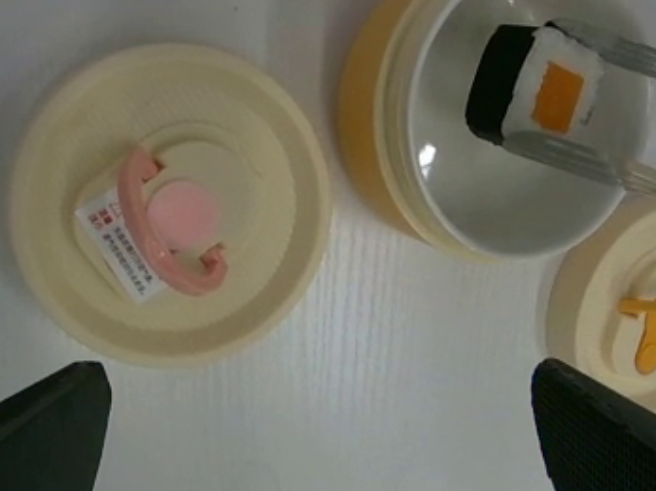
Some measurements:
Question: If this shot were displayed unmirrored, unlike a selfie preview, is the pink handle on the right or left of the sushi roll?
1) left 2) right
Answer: 1

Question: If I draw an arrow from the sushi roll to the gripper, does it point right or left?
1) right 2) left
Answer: 2

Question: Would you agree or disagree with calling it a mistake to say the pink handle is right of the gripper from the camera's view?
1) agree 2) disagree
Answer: 1

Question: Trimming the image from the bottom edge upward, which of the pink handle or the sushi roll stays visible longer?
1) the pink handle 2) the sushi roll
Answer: 2

